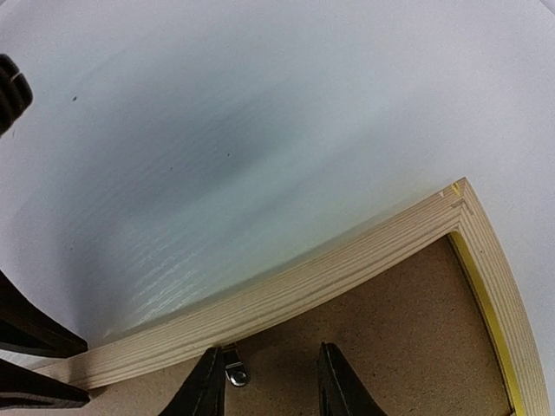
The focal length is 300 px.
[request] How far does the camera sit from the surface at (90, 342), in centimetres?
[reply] 11.5
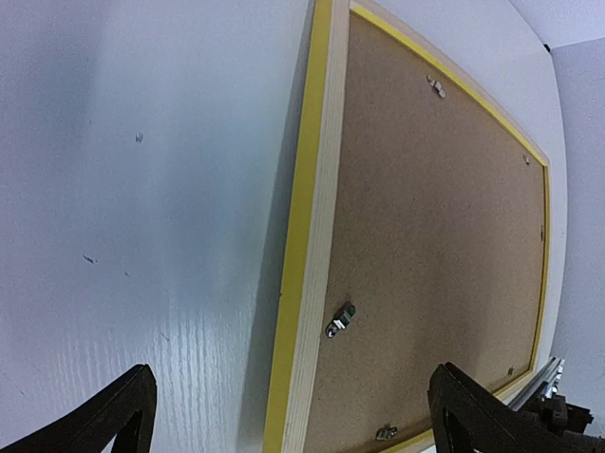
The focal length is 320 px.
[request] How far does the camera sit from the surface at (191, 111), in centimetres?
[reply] 15.0
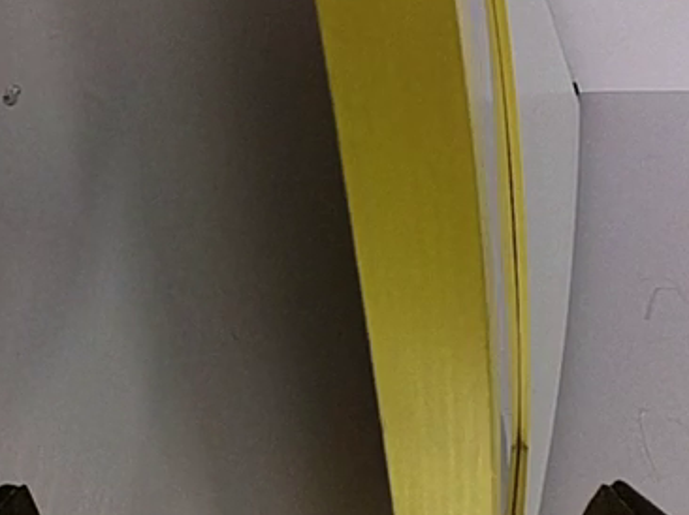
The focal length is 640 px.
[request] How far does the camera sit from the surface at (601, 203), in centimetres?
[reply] 84.6
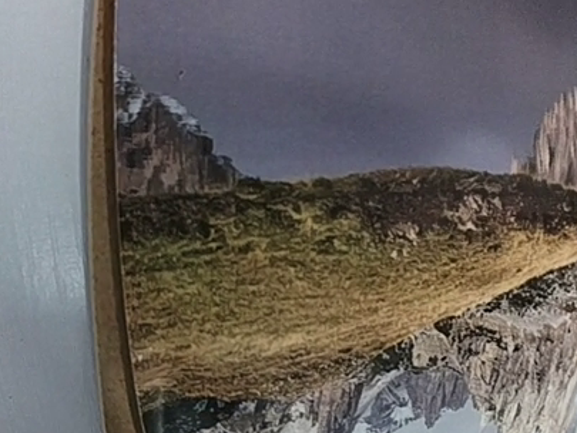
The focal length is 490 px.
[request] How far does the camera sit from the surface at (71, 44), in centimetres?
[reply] 6.9
